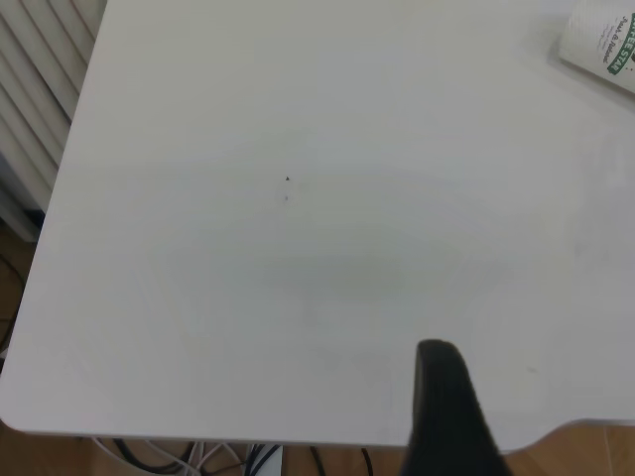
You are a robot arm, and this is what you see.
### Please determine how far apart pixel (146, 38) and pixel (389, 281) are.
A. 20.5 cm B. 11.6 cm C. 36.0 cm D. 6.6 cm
C

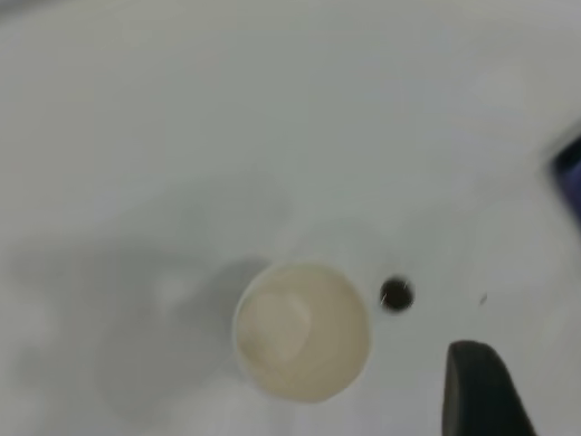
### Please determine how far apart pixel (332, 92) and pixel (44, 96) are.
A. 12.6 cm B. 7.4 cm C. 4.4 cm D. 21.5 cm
D

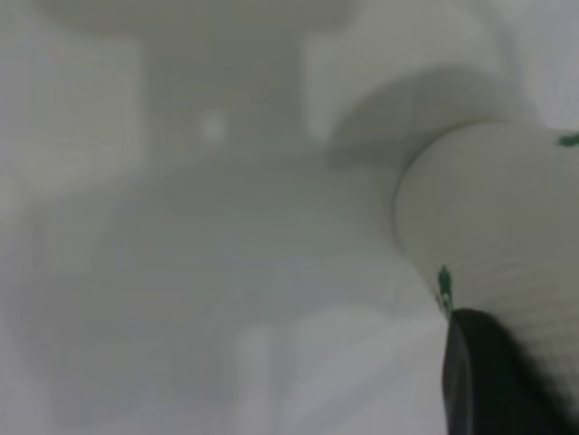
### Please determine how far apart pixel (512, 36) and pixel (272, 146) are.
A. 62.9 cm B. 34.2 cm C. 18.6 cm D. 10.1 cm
D

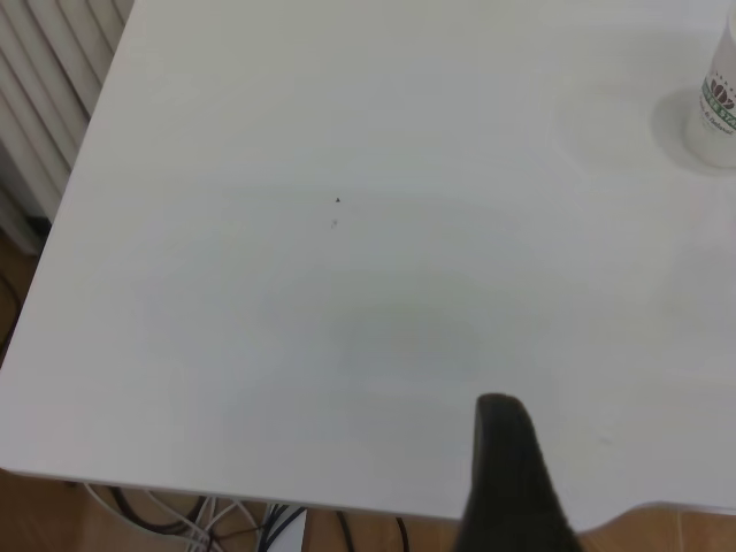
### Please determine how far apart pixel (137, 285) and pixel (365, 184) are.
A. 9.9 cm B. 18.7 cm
B

